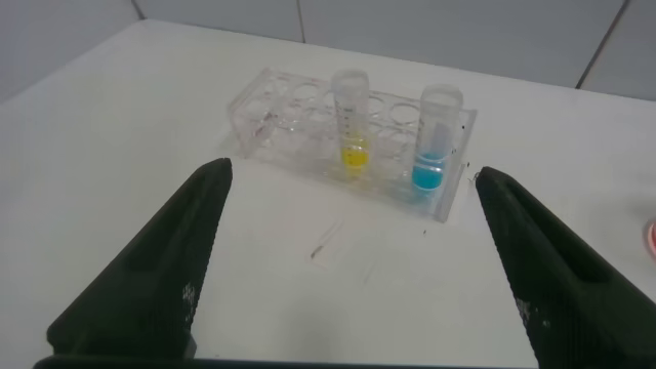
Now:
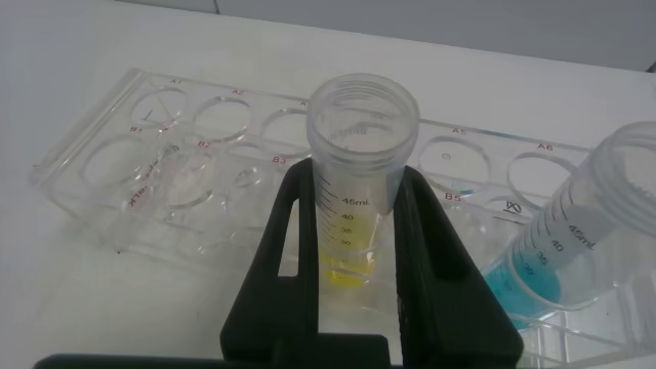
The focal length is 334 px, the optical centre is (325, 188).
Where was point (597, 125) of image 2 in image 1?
[530, 116]
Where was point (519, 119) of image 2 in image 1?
[479, 110]
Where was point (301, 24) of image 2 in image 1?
[355, 49]
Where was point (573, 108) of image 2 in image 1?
[518, 105]
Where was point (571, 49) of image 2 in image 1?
[526, 70]
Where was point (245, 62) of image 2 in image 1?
[317, 71]
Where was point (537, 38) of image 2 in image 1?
[502, 62]
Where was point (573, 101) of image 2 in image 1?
[520, 102]
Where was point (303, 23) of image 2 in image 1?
[356, 49]
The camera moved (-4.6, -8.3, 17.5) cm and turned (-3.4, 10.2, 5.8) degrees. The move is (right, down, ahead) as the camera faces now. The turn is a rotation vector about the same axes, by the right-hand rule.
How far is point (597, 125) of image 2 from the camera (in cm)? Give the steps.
Same point in image 1: (530, 116)
Lens distortion: small
Without the rotation = (530, 116) rotated by (3.4, -10.2, -5.8) degrees = (450, 86)
Parallax in x = 450 - 597 = -147 px
Pixels from centre = 450 - 325 = 125 px
Depth = (focal length · move right - pixels from centre · move ahead) / parallax = (334 · (-4.6) - 125 · 17.5) / (-147) = (-1536.4 - 2187.5) / (-147) = -3723.9 / (-147) = 25.3 cm
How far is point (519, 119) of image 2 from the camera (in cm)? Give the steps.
Same point in image 1: (479, 110)
Lens distortion: small
Without the rotation = (479, 110) rotated by (3.4, -10.2, -5.8) degrees = (405, 83)
Parallax in x = 405 - 519 = -114 px
Pixels from centre = 405 - 325 = 80 px
Depth = (focal length · move right - pixels from centre · move ahead) / parallax = (334 · (-4.6) - 80 · 17.5) / (-114) = (-1536.4 - 1400) / (-114) = -2936.4 / (-114) = 25.8 cm
